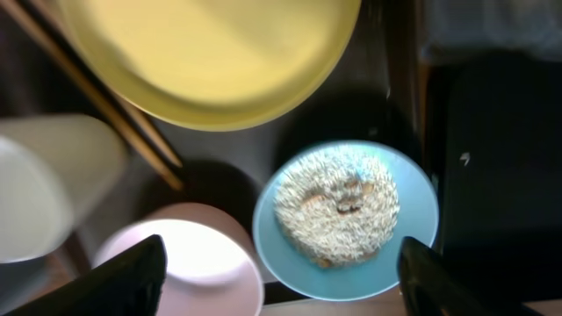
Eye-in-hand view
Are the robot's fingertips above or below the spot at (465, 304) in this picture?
above
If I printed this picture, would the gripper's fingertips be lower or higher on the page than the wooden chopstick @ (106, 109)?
lower
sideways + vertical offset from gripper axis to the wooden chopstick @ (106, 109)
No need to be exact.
13 cm to the left, 2 cm up
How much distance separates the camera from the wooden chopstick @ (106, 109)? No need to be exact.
about 21 cm
